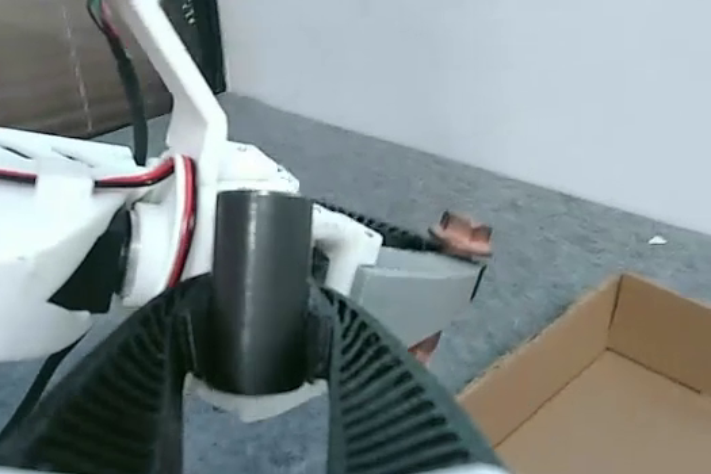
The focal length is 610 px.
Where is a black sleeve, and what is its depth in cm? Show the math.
Pixel: (262, 281)
Edge pixels: (259, 395), (264, 192)
Apparent span = sqrt((264 - 259)^2 + (395 - 192)^2) = 203 px
Physical span ≈ 3.7 cm
Depth = focal length * physical span / apparent span = 610 * 3.7 / 203 = 11.1 cm
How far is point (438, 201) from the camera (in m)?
0.47
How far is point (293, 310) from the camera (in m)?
0.12
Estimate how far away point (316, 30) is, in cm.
67.0
